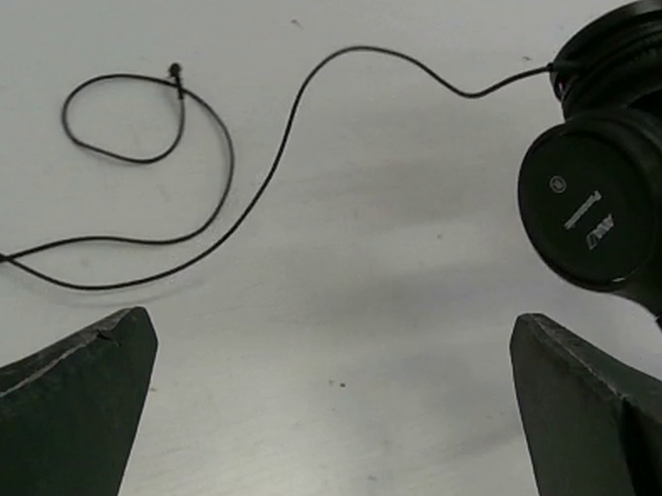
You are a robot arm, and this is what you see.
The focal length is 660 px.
A hand reaching in from which edge of the photo is less likely to knock the round earcup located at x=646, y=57, left or right?
Answer: left
Is the pixel column number of the headphones higher than that of the image's centre column?
Answer: yes
If this photo were flipped upside down, would the round earcup appear below the headphones?
Answer: yes
Suppose the round earcup gets nudged to the left in the picture; would it end up more centred?
Answer: yes
